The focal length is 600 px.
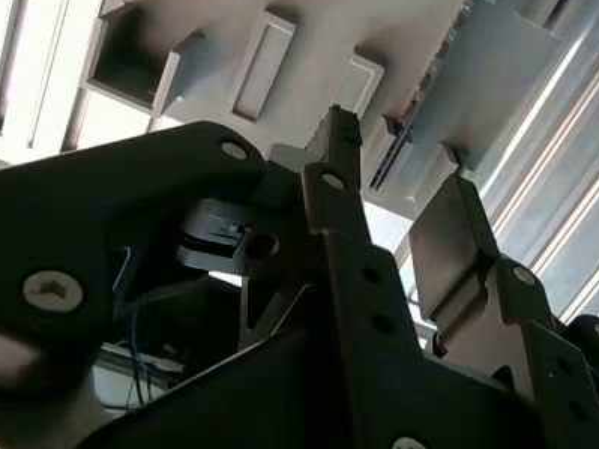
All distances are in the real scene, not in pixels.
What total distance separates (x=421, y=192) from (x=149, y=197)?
9.67 inches

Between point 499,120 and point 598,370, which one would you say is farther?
point 499,120

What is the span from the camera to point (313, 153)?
0.445 feet

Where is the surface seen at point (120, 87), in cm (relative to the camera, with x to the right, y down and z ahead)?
(-8.1, -6.3, 27.9)

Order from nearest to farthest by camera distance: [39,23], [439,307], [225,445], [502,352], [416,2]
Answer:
[225,445] < [502,352] < [439,307] < [416,2] < [39,23]

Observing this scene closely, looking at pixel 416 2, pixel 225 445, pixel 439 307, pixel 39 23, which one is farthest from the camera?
pixel 39 23

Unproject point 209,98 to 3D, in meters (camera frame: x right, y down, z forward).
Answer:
(-0.046, -0.066, 0.314)

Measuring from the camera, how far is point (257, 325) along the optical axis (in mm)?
113

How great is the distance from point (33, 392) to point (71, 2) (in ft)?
0.904

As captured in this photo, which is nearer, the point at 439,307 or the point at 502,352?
the point at 502,352

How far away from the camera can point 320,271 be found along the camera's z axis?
9.4 cm

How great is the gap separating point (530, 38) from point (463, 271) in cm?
20.4

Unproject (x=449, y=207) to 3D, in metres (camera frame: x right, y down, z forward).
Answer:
(0.038, -0.004, 0.150)

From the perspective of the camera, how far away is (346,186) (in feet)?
0.393

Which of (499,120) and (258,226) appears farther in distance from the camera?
(499,120)

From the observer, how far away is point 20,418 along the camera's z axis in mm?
68

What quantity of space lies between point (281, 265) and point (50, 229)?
0.045m

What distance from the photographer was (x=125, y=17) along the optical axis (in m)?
0.282

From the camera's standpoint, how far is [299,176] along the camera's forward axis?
12.1 cm

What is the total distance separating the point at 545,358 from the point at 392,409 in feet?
0.123

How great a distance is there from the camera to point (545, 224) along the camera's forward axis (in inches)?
13.51

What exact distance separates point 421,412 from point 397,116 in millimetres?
252

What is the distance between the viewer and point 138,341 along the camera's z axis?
126.7 cm
